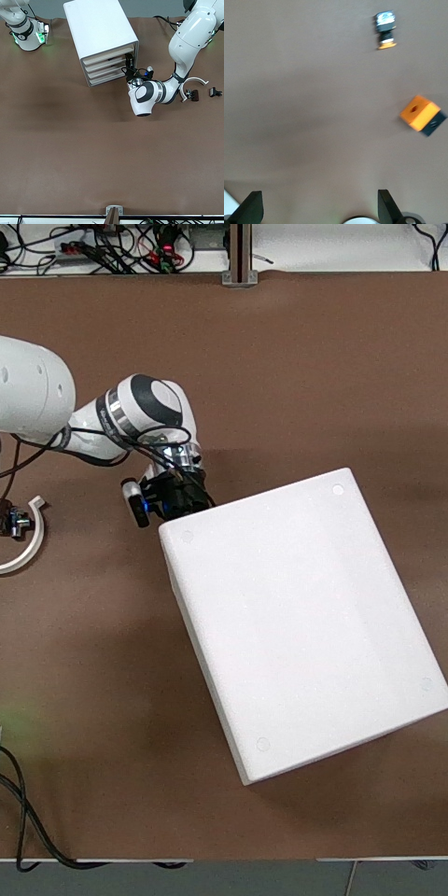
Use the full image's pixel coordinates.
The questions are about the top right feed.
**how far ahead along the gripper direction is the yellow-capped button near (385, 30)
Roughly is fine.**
Roughly 31 centimetres.

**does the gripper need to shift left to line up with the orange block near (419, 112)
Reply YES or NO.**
NO

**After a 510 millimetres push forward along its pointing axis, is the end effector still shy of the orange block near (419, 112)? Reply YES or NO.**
NO

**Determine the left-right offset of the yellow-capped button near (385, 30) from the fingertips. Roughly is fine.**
Should be 13 centimetres to the right.

